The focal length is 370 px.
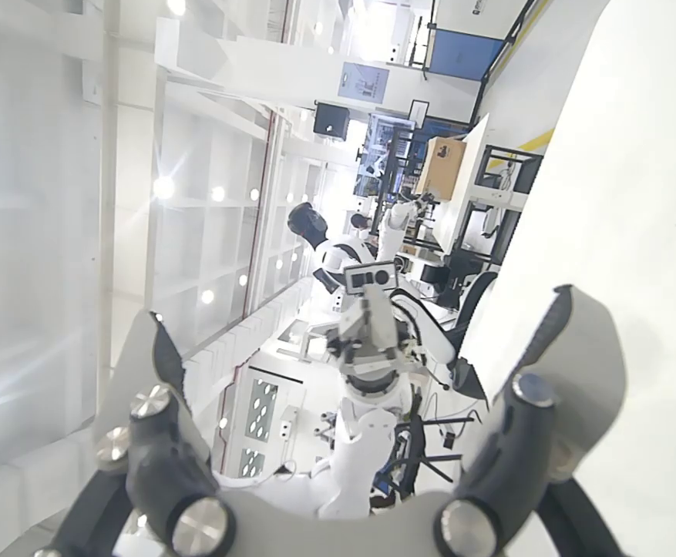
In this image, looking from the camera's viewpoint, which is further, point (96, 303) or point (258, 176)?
point (258, 176)

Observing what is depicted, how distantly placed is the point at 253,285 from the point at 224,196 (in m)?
1.553

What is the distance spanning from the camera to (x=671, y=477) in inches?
8.02

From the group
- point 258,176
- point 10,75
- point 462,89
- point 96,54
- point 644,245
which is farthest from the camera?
point 258,176

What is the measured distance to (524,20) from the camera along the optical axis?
3444mm

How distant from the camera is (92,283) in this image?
356.6 cm

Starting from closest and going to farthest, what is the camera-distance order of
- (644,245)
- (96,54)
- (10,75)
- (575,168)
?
(644,245)
(575,168)
(10,75)
(96,54)

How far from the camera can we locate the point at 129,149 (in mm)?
3345

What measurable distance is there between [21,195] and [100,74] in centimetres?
126.2

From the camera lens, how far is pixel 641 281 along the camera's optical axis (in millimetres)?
278

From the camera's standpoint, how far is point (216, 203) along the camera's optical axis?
4.834 meters

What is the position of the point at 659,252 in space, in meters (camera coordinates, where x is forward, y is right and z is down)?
(0.268, 0.254, -0.020)

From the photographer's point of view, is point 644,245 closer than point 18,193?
Yes

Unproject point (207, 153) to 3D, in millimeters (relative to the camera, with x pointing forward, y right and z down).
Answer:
(4625, -1653, -1614)

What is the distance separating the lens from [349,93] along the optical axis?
4.101 metres

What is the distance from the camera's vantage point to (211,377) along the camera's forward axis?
496.1cm

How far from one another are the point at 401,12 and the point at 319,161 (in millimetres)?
2248

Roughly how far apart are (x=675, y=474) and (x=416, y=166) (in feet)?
12.654

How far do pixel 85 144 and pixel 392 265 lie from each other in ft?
12.705

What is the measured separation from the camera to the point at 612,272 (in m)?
0.316

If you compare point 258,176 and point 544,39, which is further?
point 258,176

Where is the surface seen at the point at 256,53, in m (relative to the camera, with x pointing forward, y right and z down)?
(3.869, -0.851, -2.418)

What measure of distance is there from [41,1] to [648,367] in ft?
13.724
